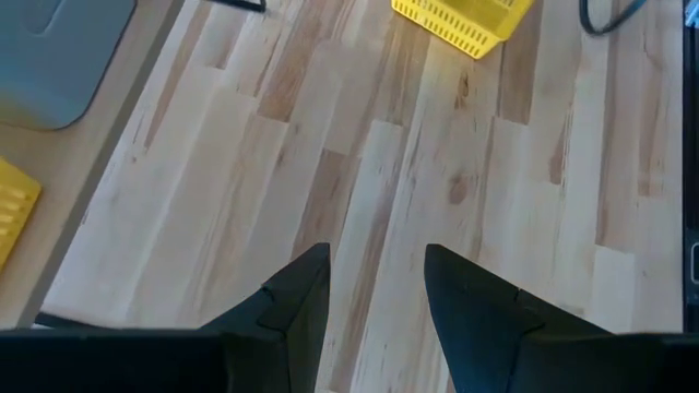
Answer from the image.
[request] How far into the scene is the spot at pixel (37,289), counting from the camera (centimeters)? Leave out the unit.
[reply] 20.3
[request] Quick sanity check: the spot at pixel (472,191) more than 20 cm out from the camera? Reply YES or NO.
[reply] YES
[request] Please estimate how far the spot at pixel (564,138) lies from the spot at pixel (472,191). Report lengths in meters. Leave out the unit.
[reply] 0.134
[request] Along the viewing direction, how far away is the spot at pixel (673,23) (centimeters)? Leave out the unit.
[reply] 46.7
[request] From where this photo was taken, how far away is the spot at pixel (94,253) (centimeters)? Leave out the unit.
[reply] 34.7
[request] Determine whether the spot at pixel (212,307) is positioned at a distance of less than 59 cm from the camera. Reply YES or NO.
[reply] YES
